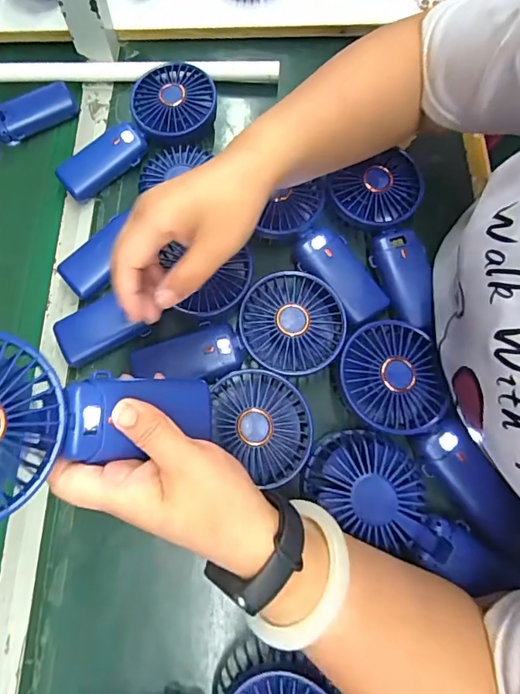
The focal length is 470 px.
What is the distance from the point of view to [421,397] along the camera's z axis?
409mm

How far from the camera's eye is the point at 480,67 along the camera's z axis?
30.1cm

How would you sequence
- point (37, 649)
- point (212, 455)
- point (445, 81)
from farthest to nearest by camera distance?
point (37, 649) > point (445, 81) > point (212, 455)

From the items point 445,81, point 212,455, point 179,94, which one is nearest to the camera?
point 212,455

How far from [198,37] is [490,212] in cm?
39.8

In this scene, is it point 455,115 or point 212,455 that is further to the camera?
point 455,115

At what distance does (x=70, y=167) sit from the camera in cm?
42.4

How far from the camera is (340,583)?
0.945ft

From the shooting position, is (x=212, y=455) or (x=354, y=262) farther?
(x=354, y=262)

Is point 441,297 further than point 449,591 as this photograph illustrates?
Yes

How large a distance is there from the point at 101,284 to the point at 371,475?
0.875 feet

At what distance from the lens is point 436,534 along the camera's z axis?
1.296ft

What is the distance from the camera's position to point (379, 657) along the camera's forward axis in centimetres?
30.2

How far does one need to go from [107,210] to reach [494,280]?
0.34 metres

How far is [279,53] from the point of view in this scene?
50.3 cm

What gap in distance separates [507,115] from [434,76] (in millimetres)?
60

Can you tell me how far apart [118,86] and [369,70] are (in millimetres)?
290

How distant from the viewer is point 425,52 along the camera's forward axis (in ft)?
1.10

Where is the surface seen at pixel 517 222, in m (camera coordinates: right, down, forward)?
(0.142, -0.074, 0.275)

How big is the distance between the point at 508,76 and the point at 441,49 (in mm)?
60

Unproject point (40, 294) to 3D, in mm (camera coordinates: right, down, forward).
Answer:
(-271, -67, 543)

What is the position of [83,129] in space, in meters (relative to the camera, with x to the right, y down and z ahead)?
(-0.197, -0.243, 0.465)

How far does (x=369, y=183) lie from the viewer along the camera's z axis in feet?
1.41
